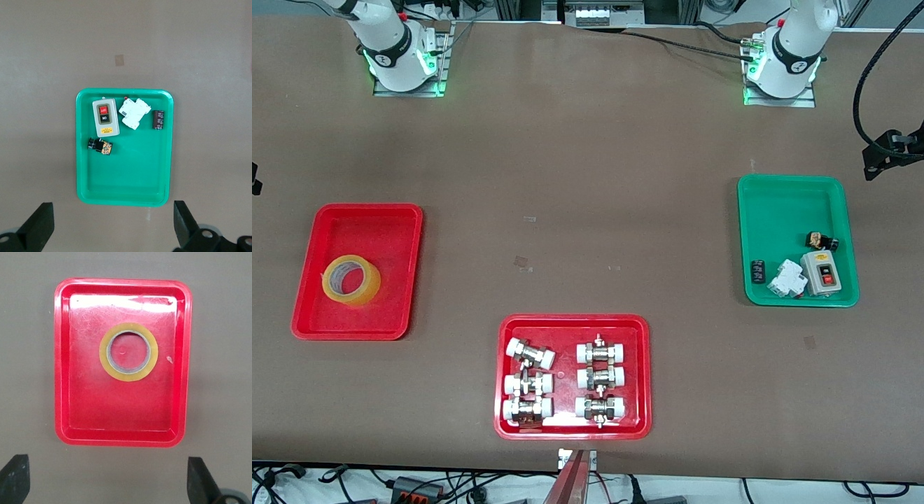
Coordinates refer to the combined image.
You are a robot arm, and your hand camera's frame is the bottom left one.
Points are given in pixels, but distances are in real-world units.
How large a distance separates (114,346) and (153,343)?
0.09 metres

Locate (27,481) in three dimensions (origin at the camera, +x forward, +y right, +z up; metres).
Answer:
(0.153, -0.055, -0.058)

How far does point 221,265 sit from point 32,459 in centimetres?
56.7

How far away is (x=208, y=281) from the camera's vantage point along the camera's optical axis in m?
0.53

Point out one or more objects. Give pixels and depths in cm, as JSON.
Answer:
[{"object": "tape", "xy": [104, 352], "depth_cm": 50.5}, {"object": "tray", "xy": [85, 398], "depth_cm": 57.2}]

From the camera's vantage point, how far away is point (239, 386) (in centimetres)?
56.1

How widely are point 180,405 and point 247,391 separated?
149 mm

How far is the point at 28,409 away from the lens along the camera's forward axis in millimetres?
579

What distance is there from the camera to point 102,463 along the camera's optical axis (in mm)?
596

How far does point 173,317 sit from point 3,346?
1.166 ft

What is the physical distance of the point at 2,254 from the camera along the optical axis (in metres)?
0.53

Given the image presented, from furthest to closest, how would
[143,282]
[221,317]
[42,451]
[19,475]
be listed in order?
[42,451] → [221,317] → [143,282] → [19,475]

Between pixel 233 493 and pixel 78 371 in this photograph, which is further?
pixel 233 493

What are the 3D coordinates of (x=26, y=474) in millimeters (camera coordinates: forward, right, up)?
(152, -55, -53)

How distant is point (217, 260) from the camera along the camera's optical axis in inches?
20.41

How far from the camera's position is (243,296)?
1.738ft

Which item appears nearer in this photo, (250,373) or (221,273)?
(221,273)

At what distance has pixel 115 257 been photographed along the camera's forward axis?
52.1cm
